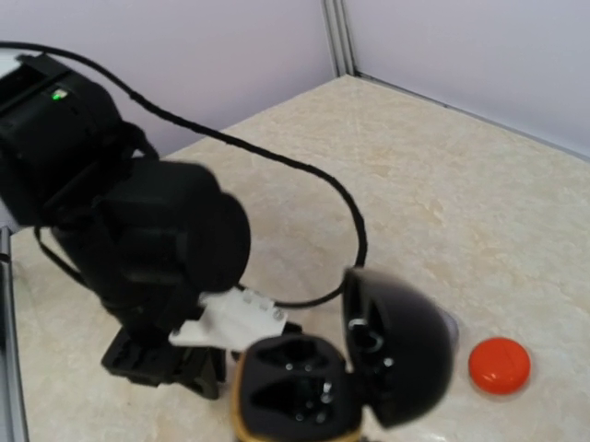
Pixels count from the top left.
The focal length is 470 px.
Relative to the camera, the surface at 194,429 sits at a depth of 376 mm.
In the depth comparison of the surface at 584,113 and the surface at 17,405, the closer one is the surface at 17,405.
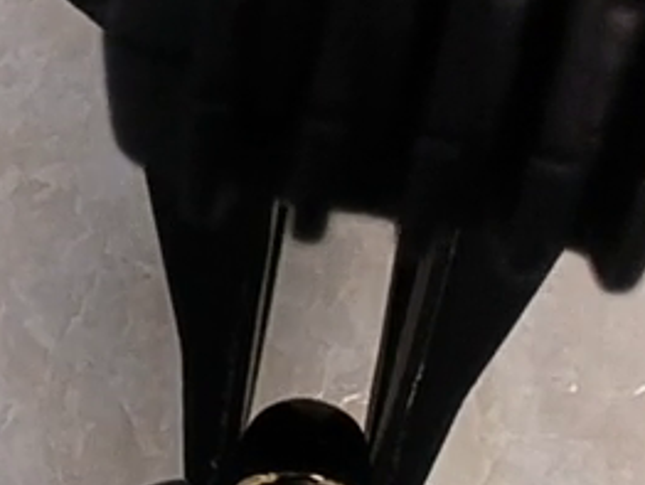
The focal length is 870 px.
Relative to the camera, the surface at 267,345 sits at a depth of 371 mm.
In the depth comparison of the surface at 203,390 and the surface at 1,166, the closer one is the surface at 203,390.
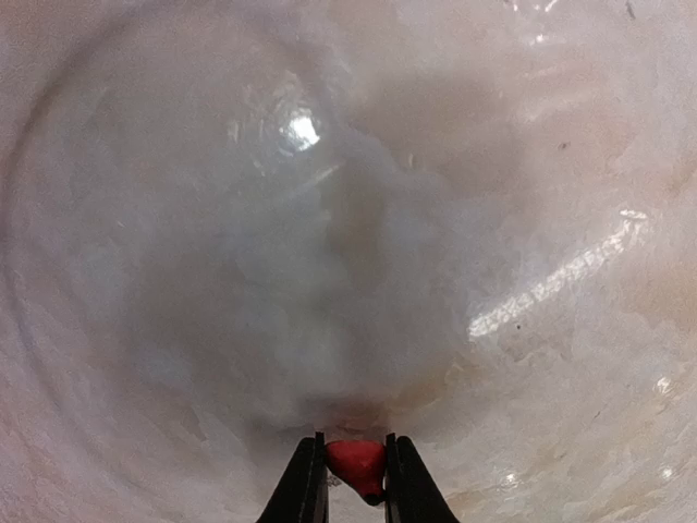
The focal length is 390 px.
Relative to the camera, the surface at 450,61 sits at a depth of 74 mm.
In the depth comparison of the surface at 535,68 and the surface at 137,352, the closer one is the surface at 535,68.
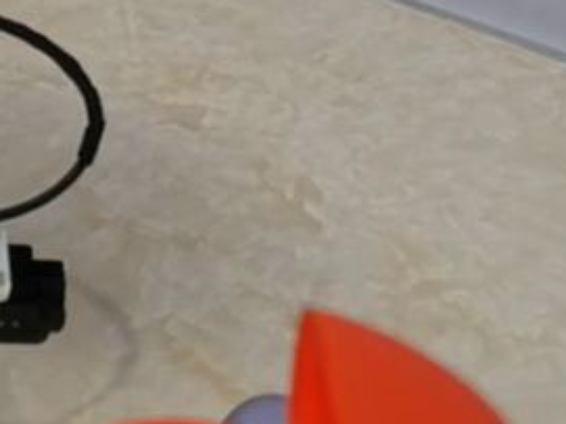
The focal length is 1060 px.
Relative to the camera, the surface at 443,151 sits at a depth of 595 mm.
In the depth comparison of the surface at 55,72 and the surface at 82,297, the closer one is the surface at 82,297.
